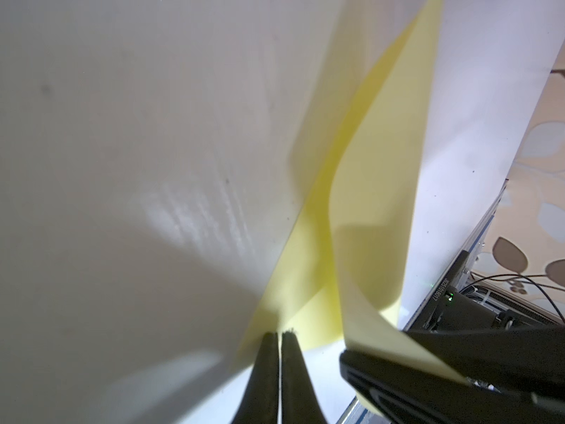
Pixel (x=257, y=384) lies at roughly 2.7 inches from the camera.
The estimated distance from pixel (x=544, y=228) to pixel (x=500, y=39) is 21.1 inches.
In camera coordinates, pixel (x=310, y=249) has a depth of 3.6 inches.
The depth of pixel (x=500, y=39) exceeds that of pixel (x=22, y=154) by 4.1 inches.
